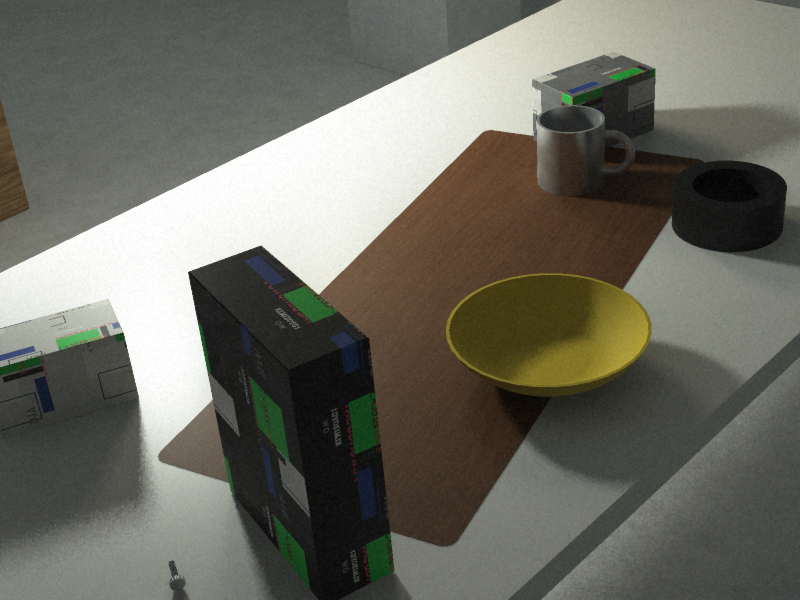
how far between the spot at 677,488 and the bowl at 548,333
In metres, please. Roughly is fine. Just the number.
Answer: 1.0
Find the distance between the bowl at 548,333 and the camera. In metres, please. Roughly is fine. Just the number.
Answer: 1.2
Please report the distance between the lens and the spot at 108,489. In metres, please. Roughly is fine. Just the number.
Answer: 1.0
